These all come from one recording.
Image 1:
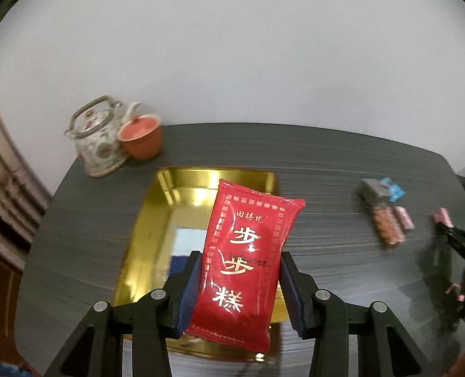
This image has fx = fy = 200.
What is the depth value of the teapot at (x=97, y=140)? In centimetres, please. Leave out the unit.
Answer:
31.3
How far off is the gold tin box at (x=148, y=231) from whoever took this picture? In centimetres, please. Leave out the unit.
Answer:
25.3
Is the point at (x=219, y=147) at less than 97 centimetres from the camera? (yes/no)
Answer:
yes
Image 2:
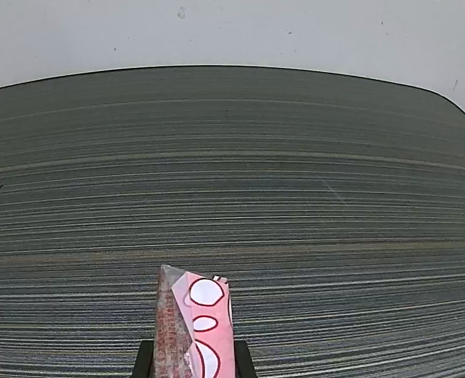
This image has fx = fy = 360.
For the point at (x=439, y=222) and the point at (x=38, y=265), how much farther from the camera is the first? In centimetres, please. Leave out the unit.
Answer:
4.8
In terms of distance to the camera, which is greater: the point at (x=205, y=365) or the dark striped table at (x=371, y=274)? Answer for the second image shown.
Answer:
dark striped table at (x=371, y=274)
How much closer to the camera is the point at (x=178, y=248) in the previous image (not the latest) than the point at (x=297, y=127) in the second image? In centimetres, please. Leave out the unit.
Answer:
3.6
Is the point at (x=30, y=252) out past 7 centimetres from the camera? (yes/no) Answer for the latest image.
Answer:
yes
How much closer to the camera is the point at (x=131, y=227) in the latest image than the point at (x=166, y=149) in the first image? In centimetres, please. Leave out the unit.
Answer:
23.3
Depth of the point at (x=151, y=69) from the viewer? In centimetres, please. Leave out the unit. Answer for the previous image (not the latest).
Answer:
35.6
